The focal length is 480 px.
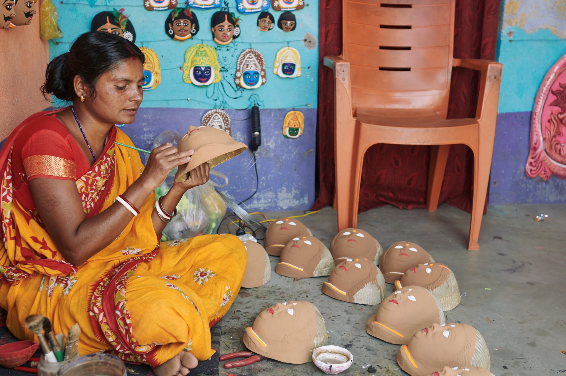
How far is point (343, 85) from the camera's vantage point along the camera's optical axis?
255 centimetres

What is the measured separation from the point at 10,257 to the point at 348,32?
86.7 inches

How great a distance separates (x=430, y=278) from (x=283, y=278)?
0.68m

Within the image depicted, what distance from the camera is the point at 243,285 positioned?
7.21 ft

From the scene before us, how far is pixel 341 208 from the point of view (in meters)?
2.71

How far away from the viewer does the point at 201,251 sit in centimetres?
189

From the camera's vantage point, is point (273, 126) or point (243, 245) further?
point (273, 126)

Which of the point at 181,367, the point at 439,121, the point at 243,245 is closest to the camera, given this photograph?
the point at 181,367

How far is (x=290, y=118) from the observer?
10.2 feet

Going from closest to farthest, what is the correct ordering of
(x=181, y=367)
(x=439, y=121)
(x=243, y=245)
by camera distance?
(x=181, y=367), (x=243, y=245), (x=439, y=121)

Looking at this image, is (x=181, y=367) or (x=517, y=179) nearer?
(x=181, y=367)

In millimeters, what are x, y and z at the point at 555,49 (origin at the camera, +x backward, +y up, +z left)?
(-3162, 910, -1791)

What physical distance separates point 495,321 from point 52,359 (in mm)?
1630

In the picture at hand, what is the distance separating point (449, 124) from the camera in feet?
8.40

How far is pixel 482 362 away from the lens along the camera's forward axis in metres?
1.55

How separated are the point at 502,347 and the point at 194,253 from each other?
1204 millimetres

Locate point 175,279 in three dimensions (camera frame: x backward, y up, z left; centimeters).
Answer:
(-173, -33, 39)

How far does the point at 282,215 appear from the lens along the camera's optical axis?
317cm

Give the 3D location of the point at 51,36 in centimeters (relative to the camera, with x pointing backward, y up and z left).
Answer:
(-267, 84, 128)

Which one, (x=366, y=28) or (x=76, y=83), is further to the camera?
(x=366, y=28)

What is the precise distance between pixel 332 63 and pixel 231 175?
3.24 feet

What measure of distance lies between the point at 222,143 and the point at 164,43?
1562mm

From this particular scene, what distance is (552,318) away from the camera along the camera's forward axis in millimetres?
1976
